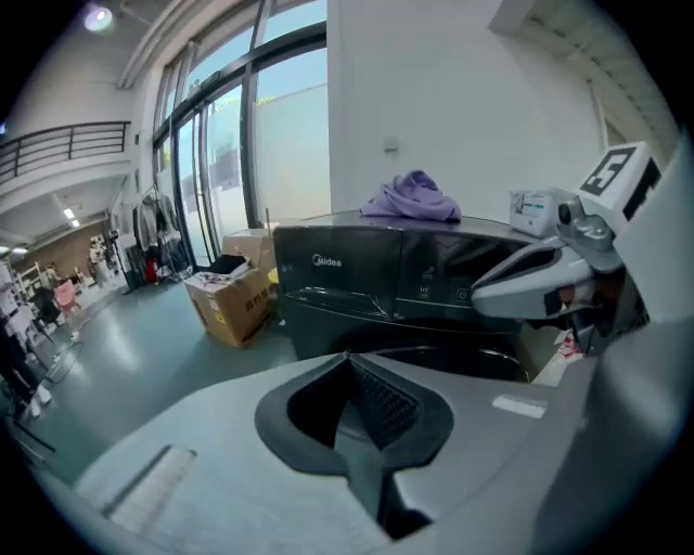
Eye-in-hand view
Give the pixel coordinates of the crumpled purple cloth. (413, 198)
